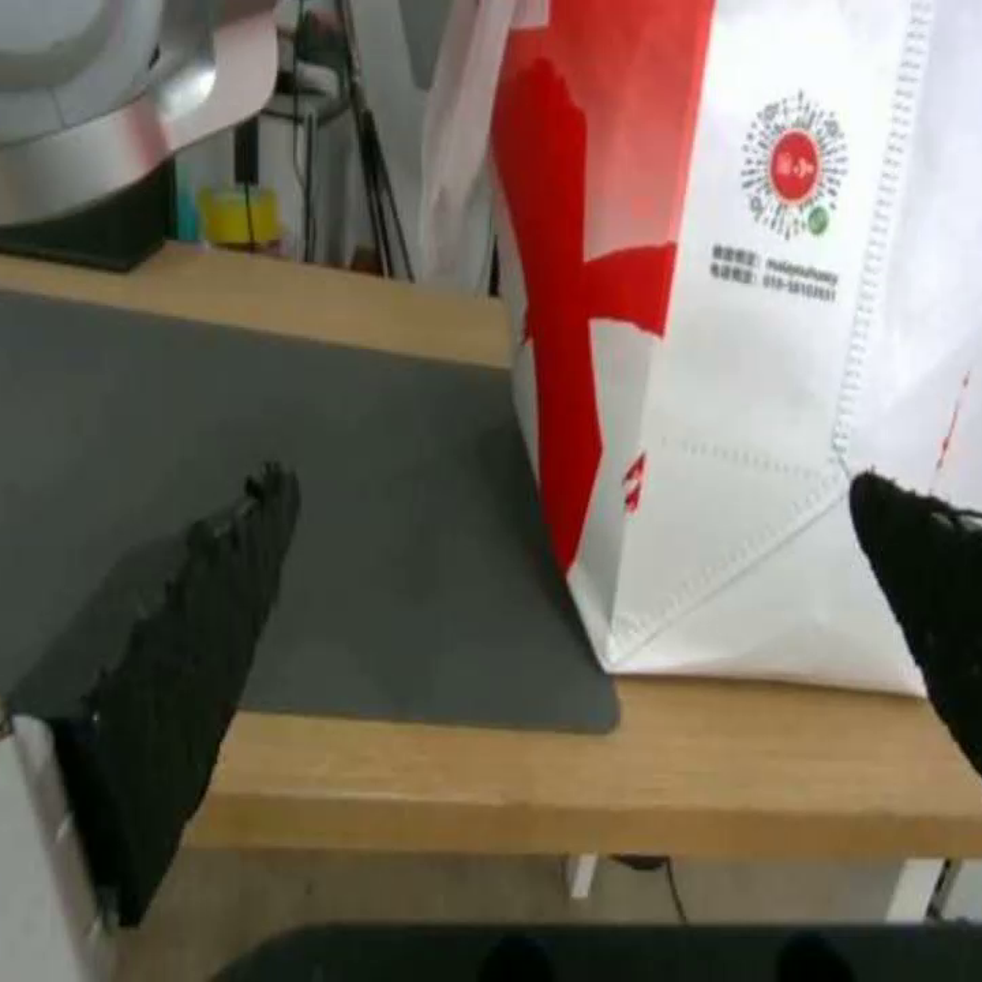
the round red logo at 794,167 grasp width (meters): 0.02
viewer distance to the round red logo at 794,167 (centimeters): 26
